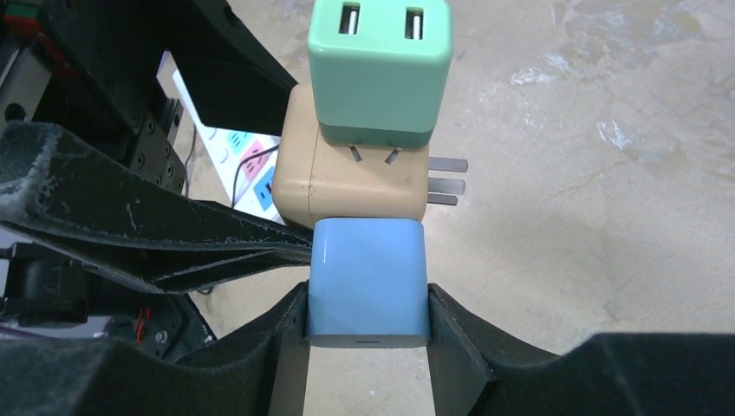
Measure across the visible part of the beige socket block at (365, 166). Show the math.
True size ≈ 5.5 cm
Endpoints: (279, 150), (427, 179)
Size in pixels = √((427 − 279)² + (179 − 150)²) = 151 px
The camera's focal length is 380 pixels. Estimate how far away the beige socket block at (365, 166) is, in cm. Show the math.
Distance from the camera = focal length × true size / size in pixels = 380 × 5.5 / 151 = 13.8 cm
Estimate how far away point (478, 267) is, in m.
0.281
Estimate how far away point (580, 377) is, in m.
0.042
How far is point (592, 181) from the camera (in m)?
0.252
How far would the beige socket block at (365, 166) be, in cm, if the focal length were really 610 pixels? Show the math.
Distance from the camera = focal length × true size / size in pixels = 610 × 5.5 / 151 = 22.2 cm
